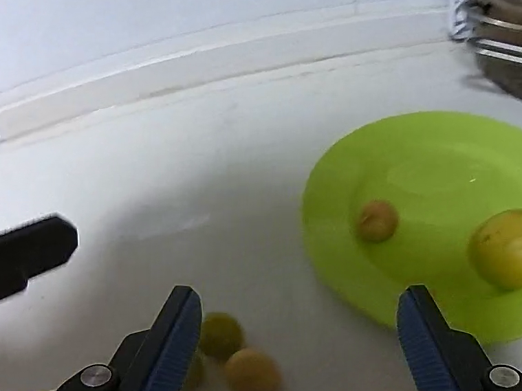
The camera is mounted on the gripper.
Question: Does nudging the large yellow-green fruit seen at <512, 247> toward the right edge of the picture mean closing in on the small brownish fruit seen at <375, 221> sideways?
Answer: no

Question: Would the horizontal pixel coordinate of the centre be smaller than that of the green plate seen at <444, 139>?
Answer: yes

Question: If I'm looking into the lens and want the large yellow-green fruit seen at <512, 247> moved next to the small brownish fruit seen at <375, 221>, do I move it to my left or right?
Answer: right

